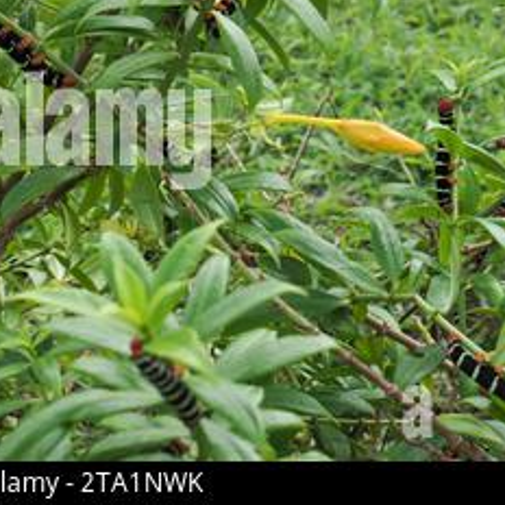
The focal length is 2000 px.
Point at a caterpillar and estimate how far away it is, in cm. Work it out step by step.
Position in the image: (445, 159)
Opposite edges: (445, 99), (445, 210)
Size in the image = 210 − 99 = 111 px
Real size ≈ 6.0 cm
Depth = focal length × real size / size in the image = 2000 × 6.0 / 111 = 108.1 cm
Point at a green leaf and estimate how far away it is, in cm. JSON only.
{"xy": [66, 416], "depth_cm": 81.0}
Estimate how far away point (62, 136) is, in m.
1.01
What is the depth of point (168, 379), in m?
0.80
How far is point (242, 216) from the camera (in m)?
1.00
